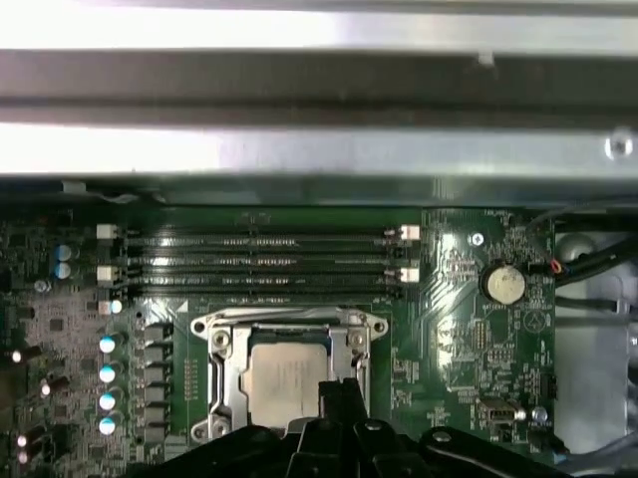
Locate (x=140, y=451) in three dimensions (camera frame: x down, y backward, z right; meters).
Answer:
(0.109, -0.205, -0.093)

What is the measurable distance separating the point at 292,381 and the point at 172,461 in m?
0.109

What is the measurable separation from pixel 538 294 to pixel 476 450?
5.38 inches

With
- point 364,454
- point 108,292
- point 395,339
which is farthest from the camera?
point 395,339

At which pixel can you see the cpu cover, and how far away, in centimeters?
(221,373), 20.2 centimeters

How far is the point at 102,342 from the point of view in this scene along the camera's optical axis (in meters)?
0.196

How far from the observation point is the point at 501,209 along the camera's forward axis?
209mm

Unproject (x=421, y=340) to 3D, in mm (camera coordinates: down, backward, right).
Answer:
(51, -209, 55)

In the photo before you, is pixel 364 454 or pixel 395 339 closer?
pixel 364 454

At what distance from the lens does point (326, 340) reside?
7.98 inches

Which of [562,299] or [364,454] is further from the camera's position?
[562,299]

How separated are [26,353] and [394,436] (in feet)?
0.620

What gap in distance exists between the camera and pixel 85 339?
20.4cm

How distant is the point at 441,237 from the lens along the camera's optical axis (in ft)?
0.688

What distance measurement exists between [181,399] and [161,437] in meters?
0.020

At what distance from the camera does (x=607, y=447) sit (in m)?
0.170

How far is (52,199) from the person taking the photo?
0.622ft

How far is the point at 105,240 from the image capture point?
190 mm
